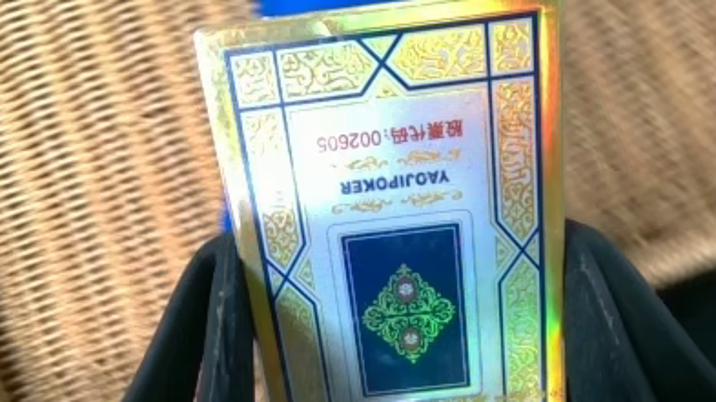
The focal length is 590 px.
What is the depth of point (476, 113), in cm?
9.9
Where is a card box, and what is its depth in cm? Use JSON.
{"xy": [399, 248], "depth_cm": 10.6}
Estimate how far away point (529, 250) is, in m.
0.106
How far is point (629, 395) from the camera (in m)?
0.080
